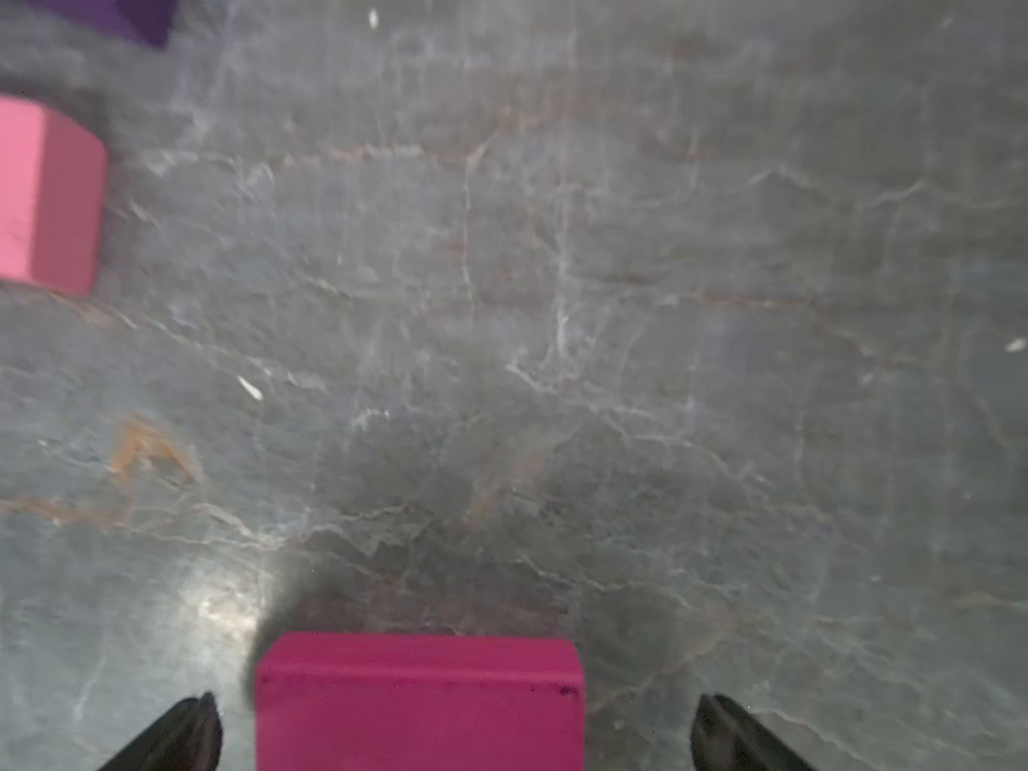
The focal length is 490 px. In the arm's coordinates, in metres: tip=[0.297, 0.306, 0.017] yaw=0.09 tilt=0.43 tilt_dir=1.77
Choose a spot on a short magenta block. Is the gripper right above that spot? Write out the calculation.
Short magenta block: pixel (418, 733)
Where the gripper would land: (458, 721)
Offset right in the picture ≈ -0.007 m
Offset up in the picture ≈ 0.001 m
Picture right, in the arm's axes = (cos(yaw), sin(yaw)) = (cos(0.09), sin(0.09)) = (0.996, 0.090)
Picture up, in the arm's axes = (-sin(yaw), cos(yaw)) = (-0.090, 0.996)
Move = offset right · picture right + offset up · picture up = -0.007 · (0.996, 0.090) + 0.001 · (-0.090, 0.996) = (-0.007, 0.000) m
Goal = tip + move = (0.297, 0.306) + (-0.007, 0.000) = (0.290, 0.306) m
Length of the move = √((-0.007)² + 0.000²) = 0.007 m
Lined up (within 0.02 m)? 0.007 < 0.02, so yes
